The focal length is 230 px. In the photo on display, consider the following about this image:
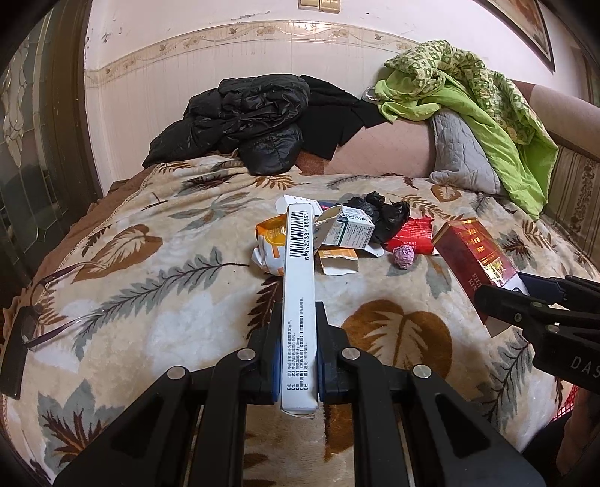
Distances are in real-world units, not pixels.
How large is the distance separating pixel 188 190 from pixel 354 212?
374 millimetres

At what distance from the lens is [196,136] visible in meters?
0.551

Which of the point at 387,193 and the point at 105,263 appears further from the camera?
the point at 387,193

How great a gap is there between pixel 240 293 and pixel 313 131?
1.781 ft

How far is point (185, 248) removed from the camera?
0.958ft

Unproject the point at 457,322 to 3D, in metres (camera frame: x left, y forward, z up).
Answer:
(-0.168, 0.194, -0.077)

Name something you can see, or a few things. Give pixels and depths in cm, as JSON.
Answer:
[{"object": "bed", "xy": [157, 285], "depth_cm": 23.5}]

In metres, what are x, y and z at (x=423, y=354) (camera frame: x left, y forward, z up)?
(-0.111, 0.169, -0.094)

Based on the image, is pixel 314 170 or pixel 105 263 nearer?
pixel 105 263

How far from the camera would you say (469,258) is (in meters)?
0.123

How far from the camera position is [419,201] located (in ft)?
1.468

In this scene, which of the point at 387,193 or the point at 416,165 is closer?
the point at 387,193

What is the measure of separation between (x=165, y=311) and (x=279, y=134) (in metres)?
0.515

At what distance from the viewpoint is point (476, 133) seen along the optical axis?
53.2 cm

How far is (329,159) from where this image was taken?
63.2 cm

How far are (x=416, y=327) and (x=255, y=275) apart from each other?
0.182 m

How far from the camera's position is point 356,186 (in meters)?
0.519

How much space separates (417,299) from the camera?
0.229 m
